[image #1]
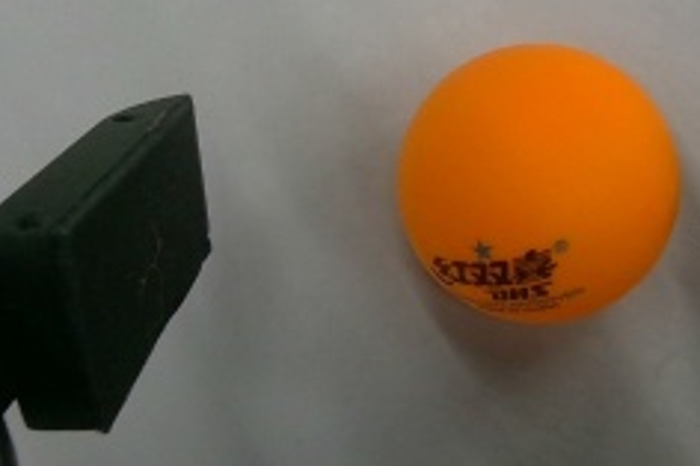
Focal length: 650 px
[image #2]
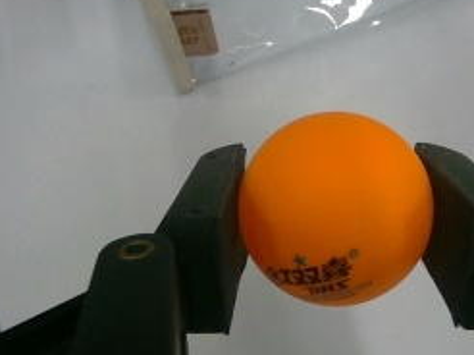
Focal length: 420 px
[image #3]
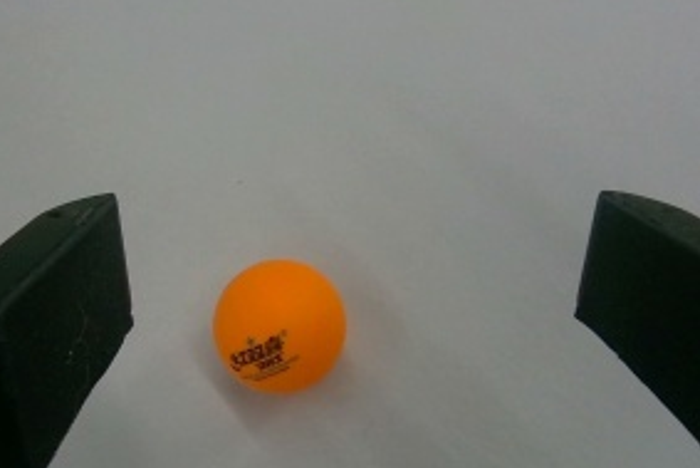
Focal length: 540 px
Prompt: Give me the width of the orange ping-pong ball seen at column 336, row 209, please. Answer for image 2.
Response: Approx. 4.2 cm

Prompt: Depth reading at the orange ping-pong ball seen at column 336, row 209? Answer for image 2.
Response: Approx. 8.2 cm

